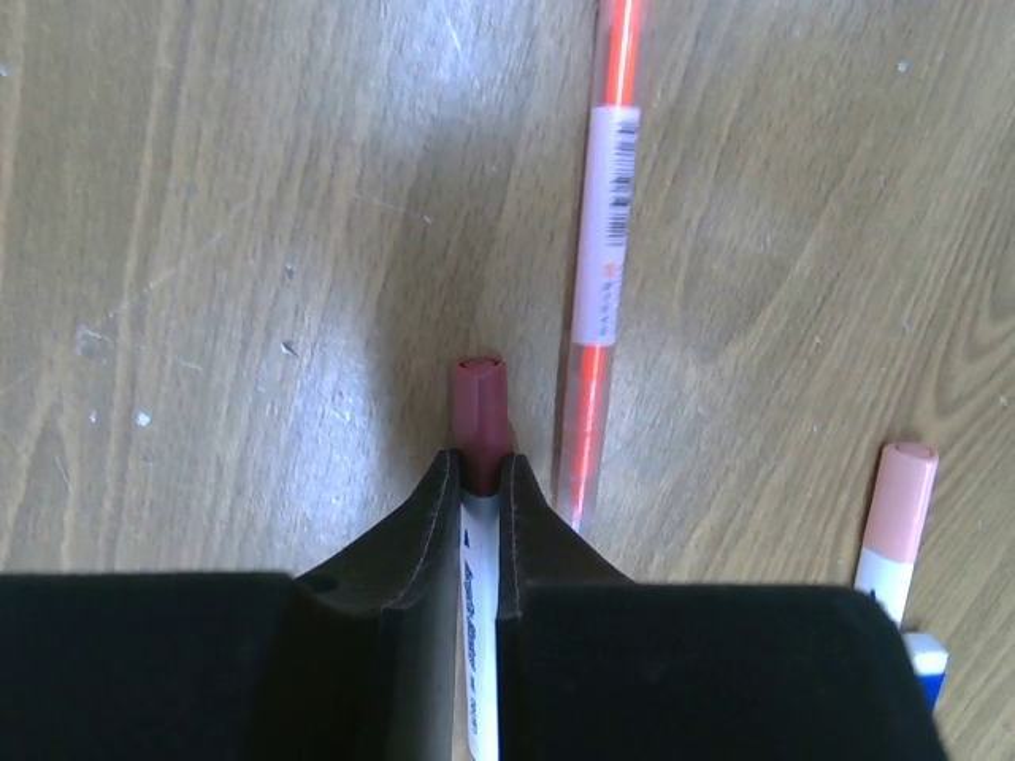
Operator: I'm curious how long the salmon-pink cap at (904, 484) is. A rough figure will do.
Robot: My estimate is 3 cm.
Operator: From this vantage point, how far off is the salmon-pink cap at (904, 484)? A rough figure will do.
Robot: About 16 cm from the camera.
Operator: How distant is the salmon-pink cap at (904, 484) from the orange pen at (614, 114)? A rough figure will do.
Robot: 12 cm
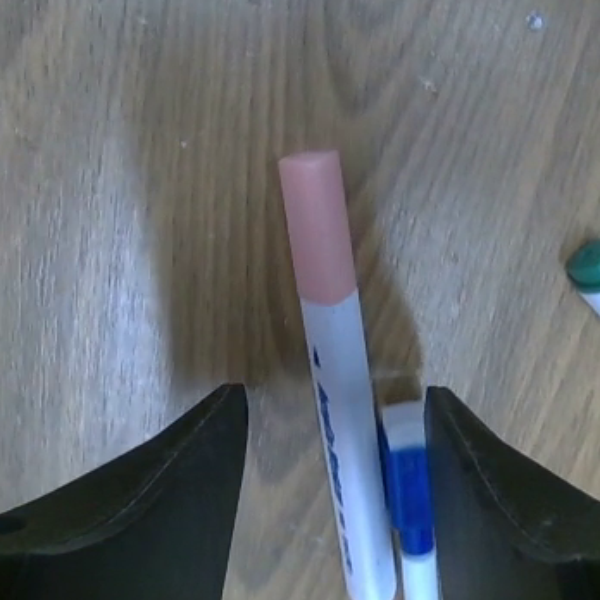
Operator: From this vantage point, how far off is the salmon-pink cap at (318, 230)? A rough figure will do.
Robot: About 14 cm from the camera.
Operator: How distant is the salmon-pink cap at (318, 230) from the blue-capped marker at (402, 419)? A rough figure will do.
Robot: 5 cm
